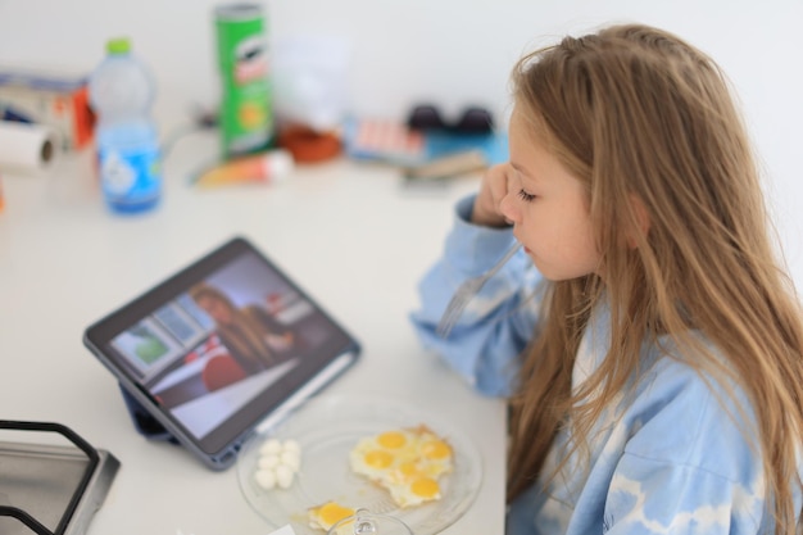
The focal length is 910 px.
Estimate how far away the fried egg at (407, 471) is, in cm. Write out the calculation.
Edges: (350, 464), (453, 464)
True span ≈ 10.1 cm
Span in the image = 453 − 350 = 103 px
Distance from the camera = focal length × true span ÷ span in the image = 910 × 10.1 ÷ 103 = 89.2 cm
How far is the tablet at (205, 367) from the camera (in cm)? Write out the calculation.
Edges: (143, 427), (306, 294)
True span ≈ 22.5 cm
Span in the image = √((306 − 143)² + (427 − 294)²) = 210 px
Distance from the camera = focal length × true span ÷ span in the image = 910 × 22.5 ÷ 210 = 97.5 cm
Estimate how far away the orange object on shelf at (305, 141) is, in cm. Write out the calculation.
Edges: (278, 138), (341, 151)
True span ≈ 10.7 cm
Span in the image = √((341 − 278)² + (151 − 138)²) = 64 px
Distance from the camera = focal length × true span ÷ span in the image = 910 × 10.7 ÷ 64 = 152.1 cm
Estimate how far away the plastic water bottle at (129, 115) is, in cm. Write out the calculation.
Edges: (117, 38), (136, 212)
True span ≈ 25.9 cm
Span in the image = √((136 − 117)² + (212 − 38)²) = 175 px
Distance from the camera = focal length × true span ÷ span in the image = 910 × 25.9 ÷ 175 = 134.7 cm
